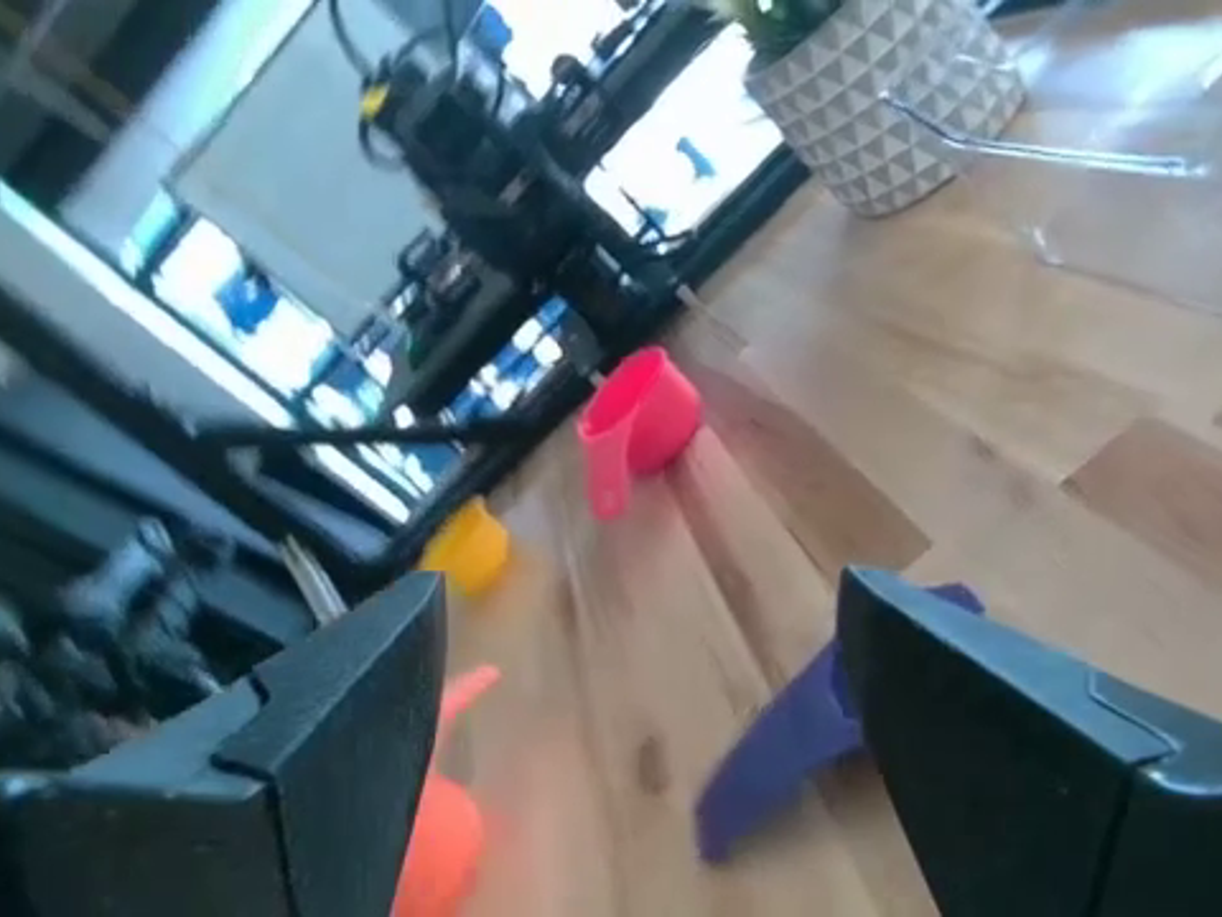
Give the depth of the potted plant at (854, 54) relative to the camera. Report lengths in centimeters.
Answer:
47.6 cm
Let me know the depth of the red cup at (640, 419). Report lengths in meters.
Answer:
0.523 m
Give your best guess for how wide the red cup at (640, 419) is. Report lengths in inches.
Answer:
3.6 in
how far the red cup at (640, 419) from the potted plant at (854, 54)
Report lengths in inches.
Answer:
9.7 in
